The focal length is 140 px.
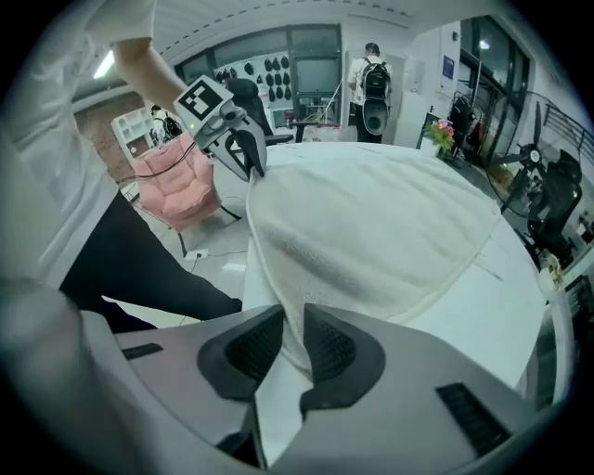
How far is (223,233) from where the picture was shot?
1207 millimetres

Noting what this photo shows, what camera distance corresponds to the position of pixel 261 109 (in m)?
0.917

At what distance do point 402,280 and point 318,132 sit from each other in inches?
108.63

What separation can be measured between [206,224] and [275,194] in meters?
1.389

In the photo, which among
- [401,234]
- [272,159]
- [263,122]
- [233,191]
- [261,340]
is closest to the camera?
[261,340]

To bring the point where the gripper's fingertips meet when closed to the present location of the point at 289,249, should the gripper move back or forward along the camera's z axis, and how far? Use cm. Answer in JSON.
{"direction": "forward", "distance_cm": 4.7}

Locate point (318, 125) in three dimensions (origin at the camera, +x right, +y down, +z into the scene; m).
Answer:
(0.429, -1.971, 2.126)

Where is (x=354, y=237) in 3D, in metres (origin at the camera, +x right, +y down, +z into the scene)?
(0.070, 0.003, 0.159)

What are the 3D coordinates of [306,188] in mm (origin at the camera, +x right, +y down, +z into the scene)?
(20, -79, 229)

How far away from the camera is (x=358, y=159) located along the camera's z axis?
32.3cm

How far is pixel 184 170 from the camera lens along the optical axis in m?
1.038

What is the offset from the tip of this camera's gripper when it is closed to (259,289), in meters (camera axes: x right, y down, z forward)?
(-0.027, -0.001, 0.021)

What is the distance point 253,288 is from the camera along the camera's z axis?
0.424 feet

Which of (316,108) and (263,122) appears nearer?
(263,122)

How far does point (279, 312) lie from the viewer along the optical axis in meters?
0.102

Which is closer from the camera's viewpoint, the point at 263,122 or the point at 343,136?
the point at 263,122

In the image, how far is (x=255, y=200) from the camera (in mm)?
217

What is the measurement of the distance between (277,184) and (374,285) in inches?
8.55

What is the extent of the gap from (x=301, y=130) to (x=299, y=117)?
2.034 meters

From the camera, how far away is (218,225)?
127.3cm

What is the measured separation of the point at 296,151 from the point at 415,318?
43.4 cm

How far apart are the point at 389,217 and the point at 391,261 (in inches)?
3.00

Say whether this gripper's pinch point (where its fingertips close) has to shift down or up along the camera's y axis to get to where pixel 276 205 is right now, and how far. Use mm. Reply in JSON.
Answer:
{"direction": "up", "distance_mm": 98}

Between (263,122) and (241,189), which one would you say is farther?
(241,189)

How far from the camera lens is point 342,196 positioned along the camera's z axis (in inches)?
8.40

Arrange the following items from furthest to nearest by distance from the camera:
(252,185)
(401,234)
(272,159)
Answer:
(272,159) → (252,185) → (401,234)

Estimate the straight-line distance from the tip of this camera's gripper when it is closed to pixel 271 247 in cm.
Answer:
6.8
